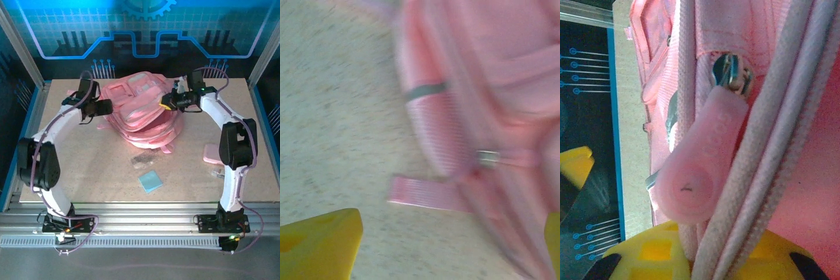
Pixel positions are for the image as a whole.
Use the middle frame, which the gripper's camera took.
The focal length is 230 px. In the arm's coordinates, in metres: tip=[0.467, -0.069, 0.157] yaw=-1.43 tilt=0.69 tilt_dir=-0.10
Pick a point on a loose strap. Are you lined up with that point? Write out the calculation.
Loose strap: pixel (429, 195)
Where the gripper would land if lowered straight down: (427, 200)
Gap right in the image ≈ 0.003 m
Gap up in the image ≈ 0.005 m
Image right, in the arm's axes = (cos(yaw), sin(yaw)) = (cos(-1.43), sin(-1.43)) = (0.140, -0.990)
Image up, in the arm's axes = (-sin(yaw), cos(yaw)) = (0.990, 0.140)
Move = gap right · image right + gap up · image up = 0.003 · (0.140, -0.990) + 0.005 · (0.990, 0.140) = (0.005, -0.002) m
New position = tip + move = (0.467, -0.069) + (0.005, -0.002) = (0.472, -0.071) m
Distance to move = √(0.005² + (-0.002)²) = 0.005 m
Lined up (within 0.02 m)? 0.005 < 0.02, so yes
